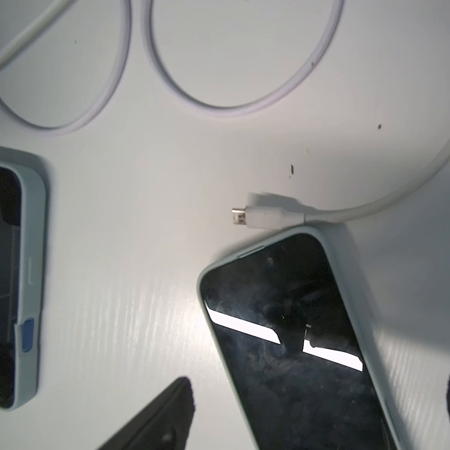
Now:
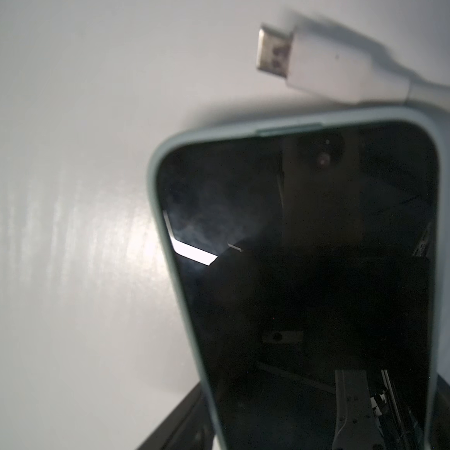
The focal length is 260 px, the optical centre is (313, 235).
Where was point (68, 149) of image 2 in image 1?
[161, 268]
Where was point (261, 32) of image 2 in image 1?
[232, 211]
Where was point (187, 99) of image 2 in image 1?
[209, 238]
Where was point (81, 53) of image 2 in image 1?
[168, 227]
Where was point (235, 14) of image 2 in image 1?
[227, 200]
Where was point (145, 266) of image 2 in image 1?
[192, 324]
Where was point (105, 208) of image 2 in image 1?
[175, 294]
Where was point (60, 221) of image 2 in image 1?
[155, 303]
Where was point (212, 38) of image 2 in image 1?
[218, 211]
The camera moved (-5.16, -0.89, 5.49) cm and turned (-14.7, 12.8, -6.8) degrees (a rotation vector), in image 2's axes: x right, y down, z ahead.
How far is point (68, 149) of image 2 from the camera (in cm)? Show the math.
Match in image 1: (161, 268)
Lens distortion: small, but non-square pixels can throw off triangulation
Estimated depth ≈ 6.9 cm
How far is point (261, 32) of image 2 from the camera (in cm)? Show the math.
Match in image 1: (232, 211)
Lens distortion: small, but non-square pixels can throw off triangulation
Estimated depth ≈ 6.0 cm
